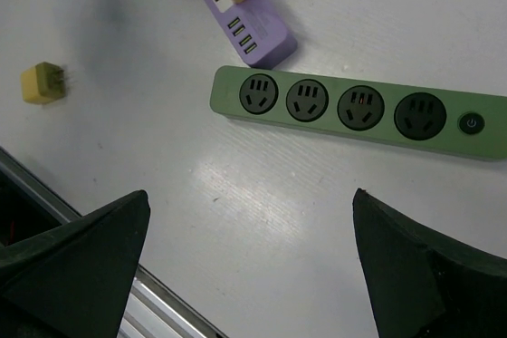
Input: If I want a cropped picture showing the purple power strip at pixel (253, 17) without the green power strip at pixel (470, 125), should I cut from the left or right side?
Output: Right
Input: To bring the green power strip at pixel (470, 125) within the gripper's grasp, should the gripper travel toward the camera image's right side?
Output: Yes
